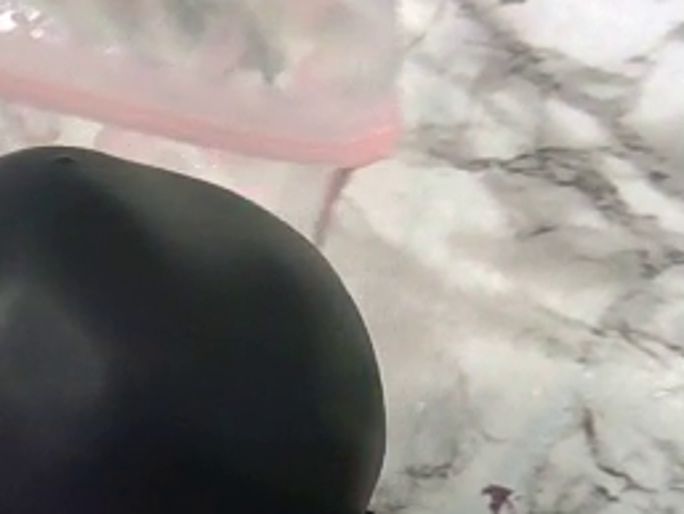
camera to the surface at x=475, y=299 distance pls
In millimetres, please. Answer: 353 mm
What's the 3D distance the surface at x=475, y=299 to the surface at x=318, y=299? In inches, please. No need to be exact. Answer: 9 in
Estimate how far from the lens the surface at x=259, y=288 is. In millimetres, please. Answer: 126 mm
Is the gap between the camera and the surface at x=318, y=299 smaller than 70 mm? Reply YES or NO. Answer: NO
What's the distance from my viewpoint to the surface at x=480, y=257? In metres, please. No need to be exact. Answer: 0.36 m
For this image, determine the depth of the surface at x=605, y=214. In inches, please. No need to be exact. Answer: 14 in
